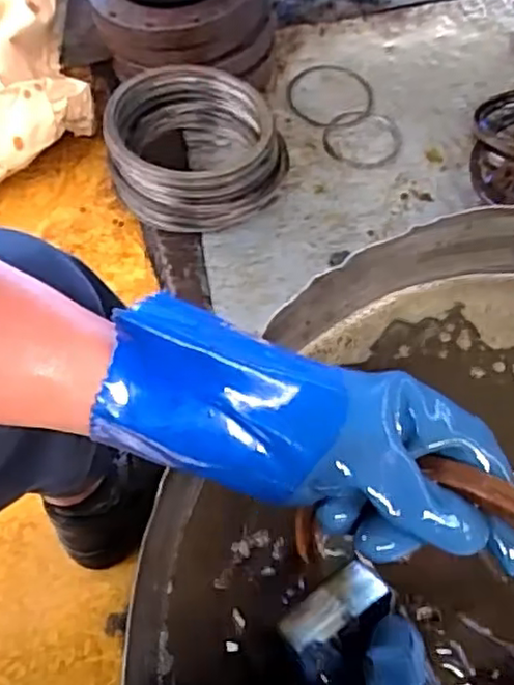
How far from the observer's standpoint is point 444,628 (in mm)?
434

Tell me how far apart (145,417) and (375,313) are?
10.76 inches

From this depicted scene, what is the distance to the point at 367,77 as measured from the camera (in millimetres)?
1108

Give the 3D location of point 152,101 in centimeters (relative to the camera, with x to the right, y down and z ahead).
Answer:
(-13.8, -32.0, 96.4)

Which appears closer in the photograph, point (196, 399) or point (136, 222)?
point (196, 399)

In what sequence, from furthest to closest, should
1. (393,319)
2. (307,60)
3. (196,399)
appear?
(307,60)
(393,319)
(196,399)

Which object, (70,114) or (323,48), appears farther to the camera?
(323,48)

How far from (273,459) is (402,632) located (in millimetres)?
123

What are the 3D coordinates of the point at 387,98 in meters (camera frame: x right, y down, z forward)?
(0.203, -0.374, 1.097)

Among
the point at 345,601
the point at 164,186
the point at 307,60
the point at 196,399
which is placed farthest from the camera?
the point at 307,60

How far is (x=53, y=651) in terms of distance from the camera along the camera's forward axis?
71.1 centimetres

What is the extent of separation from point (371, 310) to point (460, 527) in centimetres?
26.3

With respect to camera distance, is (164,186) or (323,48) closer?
(164,186)

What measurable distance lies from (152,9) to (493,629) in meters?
0.862

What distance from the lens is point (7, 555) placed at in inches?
30.15

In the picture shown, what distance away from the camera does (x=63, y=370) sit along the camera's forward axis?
333 millimetres

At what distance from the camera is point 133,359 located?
318 millimetres

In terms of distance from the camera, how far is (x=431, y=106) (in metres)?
1.105

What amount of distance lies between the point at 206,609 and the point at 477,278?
0.335m

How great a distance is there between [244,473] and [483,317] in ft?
0.960

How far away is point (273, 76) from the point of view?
3.526 feet

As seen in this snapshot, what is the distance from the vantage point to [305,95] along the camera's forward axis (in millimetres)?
1090

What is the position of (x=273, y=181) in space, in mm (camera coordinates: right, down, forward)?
(22, -206, 917)
